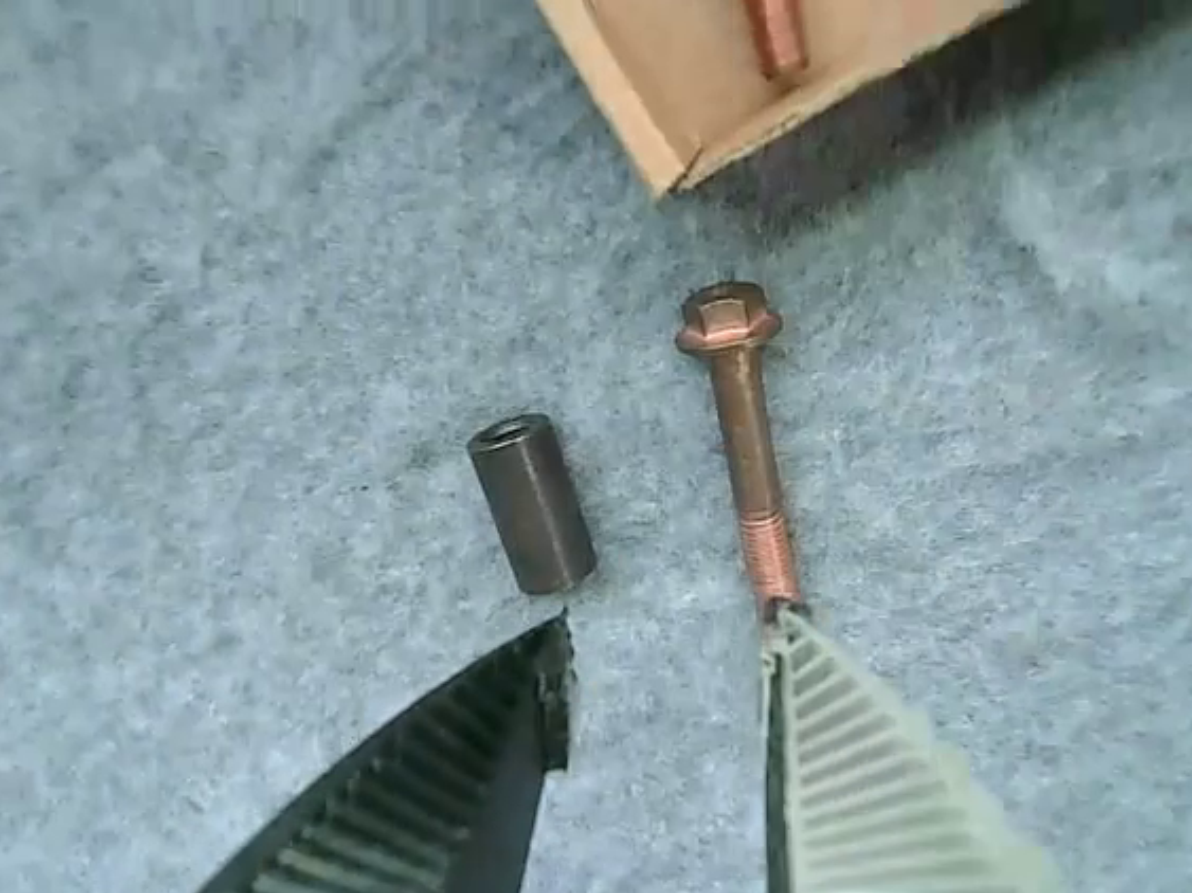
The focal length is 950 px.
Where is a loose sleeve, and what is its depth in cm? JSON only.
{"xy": [532, 502], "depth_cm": 18.8}
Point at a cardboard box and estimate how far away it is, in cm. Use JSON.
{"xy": [651, 117], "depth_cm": 14.1}
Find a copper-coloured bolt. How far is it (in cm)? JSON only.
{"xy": [739, 445], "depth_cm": 18.6}
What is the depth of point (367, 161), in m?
0.181
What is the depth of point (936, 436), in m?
0.191
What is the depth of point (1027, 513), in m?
0.195
